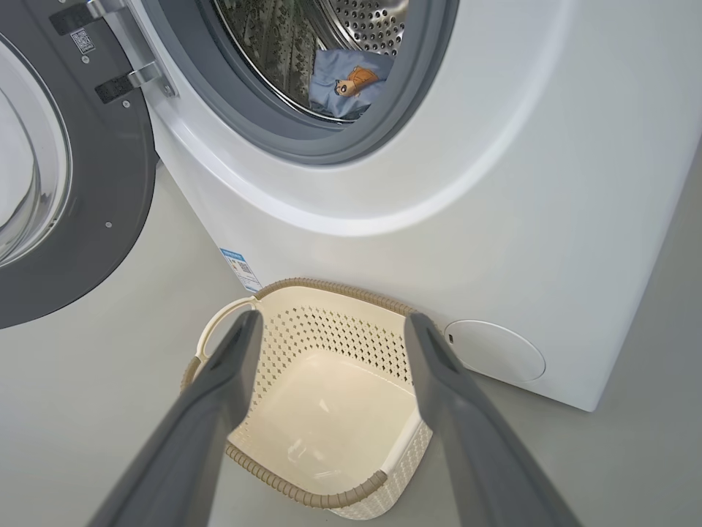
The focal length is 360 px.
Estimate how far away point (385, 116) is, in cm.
28.0
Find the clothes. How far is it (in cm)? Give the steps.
Position in the image: (349, 83)
Endpoints: (342, 118), (355, 50)
Size in pixels = √((355 - 342)² + (118 - 50)²) = 69 px
Real size ≈ 7.4 cm
Depth = focal length · real size / size in pixels = 360 · 7.4 / 69 = 38.6 cm
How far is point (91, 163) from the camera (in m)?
0.401
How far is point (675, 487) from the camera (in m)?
0.299
